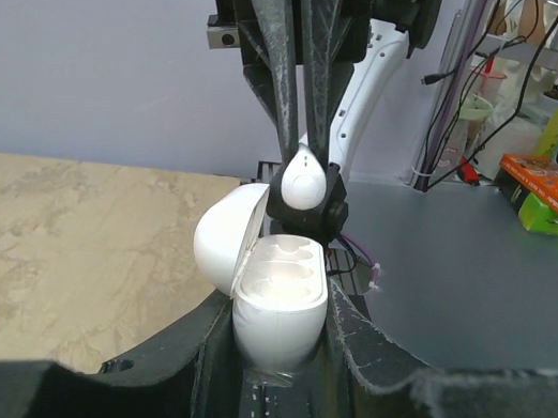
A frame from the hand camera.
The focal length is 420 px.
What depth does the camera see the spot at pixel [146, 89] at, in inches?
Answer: about 27.4 in
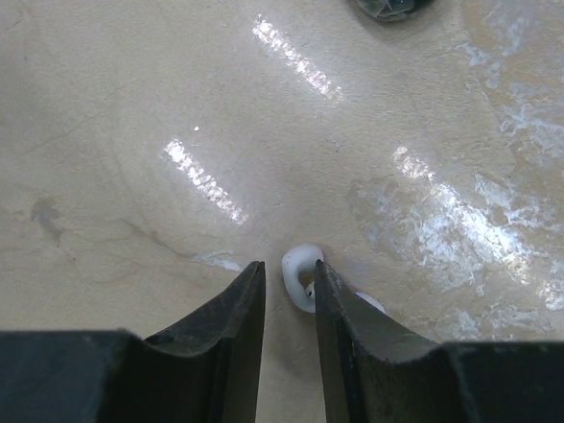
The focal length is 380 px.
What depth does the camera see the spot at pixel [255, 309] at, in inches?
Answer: about 4.2 in
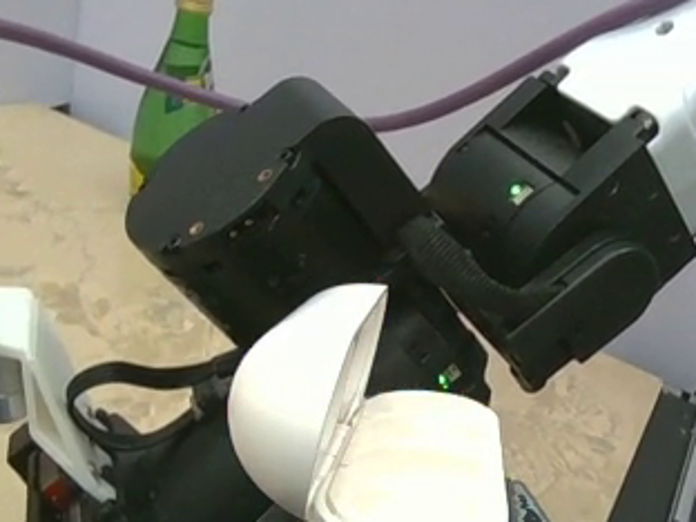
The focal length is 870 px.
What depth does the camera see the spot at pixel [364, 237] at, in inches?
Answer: about 9.9 in
